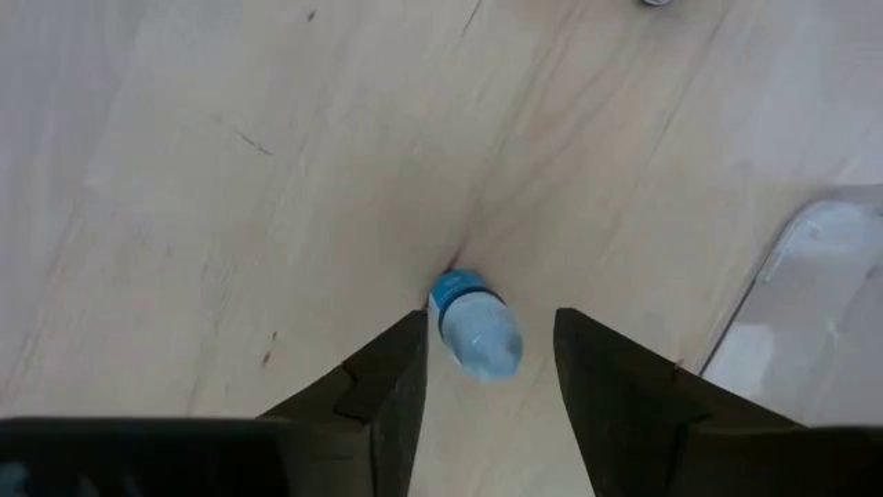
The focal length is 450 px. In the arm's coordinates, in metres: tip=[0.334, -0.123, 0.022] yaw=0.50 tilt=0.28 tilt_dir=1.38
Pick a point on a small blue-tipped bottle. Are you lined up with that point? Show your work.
Small blue-tipped bottle: pixel (471, 312)
Spot straight below the gripper: (486, 331)
Offset right in the picture ≈ -0.006 m
Offset up in the picture ≈ 0.006 m
Picture right, in the arm's axes = (cos(yaw), sin(yaw)) = (cos(0.50), sin(0.50)) = (0.878, 0.479)
Picture up, in the arm's axes = (-sin(yaw), cos(yaw)) = (-0.479, 0.878)
Move = offset right · picture right + offset up · picture up = -0.006 · (0.878, 0.479) + 0.006 · (-0.479, 0.878) = (-0.008, 0.002) m
Goal = tip + move = (0.334, -0.123) + (-0.008, 0.002) = (0.326, -0.121) m
Distance to move = √((-0.008)² + 0.002²) = 0.008 m
Lined up (within 0.02 m)? 0.008 < 0.02, so yes
